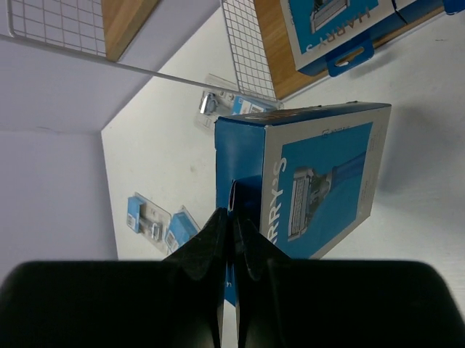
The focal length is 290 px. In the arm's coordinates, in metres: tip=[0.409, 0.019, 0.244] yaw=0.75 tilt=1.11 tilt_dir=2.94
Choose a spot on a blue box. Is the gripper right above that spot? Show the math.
Blue box: pixel (307, 162)
Where the gripper would land: (366, 188)
Error right in the image: about 0.021 m, after correcting for the viewing angle (in raw pixels, the point is left of the landing spot)
Error up in the image: about 0.024 m
Image right, in the arm's axes = (cos(yaw), sin(yaw)) = (cos(0.75), sin(0.75)) = (0.732, 0.682)
Image up, in the arm's axes = (-sin(yaw), cos(yaw)) = (-0.682, 0.732)
Move = error right * image right + error up * image up = 0.021 * (0.732, 0.682) + 0.024 * (-0.682, 0.732) = (-0.001, 0.032) m
Target = tip + move = (0.409, 0.019) + (-0.001, 0.032) = (0.408, 0.051) m
Length of the move = sqrt((-0.001)^2 + 0.032^2) = 0.032 m
Lined up (within 0.02 m)? 0.032 >= 0.02, so no
